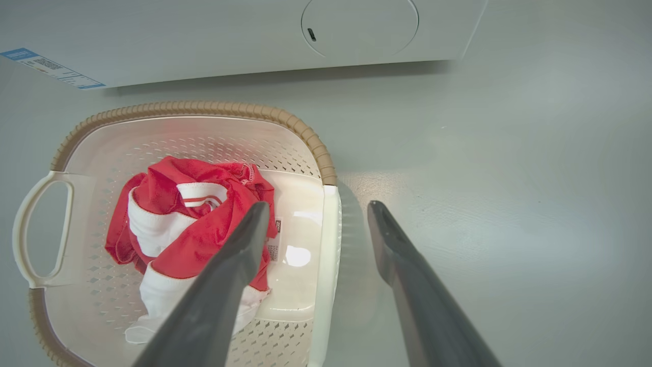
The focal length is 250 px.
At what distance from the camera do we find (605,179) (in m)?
0.238

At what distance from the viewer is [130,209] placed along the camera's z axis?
235mm

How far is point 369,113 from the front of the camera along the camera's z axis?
0.318 m

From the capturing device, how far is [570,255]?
0.239m

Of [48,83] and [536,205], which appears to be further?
[48,83]

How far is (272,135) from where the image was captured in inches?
9.45

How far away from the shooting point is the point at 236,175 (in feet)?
0.854

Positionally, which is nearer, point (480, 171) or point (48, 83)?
point (480, 171)

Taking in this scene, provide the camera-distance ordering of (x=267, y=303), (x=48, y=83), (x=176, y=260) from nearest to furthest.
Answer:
(x=176, y=260) → (x=267, y=303) → (x=48, y=83)

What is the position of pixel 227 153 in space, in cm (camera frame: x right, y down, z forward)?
(-11.1, -5.6, 28.1)

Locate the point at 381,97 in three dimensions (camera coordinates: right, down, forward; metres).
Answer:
(0.070, -0.134, 0.316)

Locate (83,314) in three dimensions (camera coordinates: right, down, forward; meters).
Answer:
(-0.246, 0.112, 0.242)

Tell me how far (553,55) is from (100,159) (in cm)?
50.9

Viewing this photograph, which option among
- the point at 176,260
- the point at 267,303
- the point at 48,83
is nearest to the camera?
the point at 176,260

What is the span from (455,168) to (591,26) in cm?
21.9

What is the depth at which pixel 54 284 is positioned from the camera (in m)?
0.232

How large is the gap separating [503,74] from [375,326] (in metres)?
0.320

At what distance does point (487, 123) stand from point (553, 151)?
0.233 feet

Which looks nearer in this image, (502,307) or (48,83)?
(502,307)

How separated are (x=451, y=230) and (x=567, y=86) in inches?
7.86

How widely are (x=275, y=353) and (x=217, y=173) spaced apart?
7.27 inches

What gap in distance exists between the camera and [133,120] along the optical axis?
0.792 ft

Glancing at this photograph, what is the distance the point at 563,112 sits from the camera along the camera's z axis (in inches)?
10.10
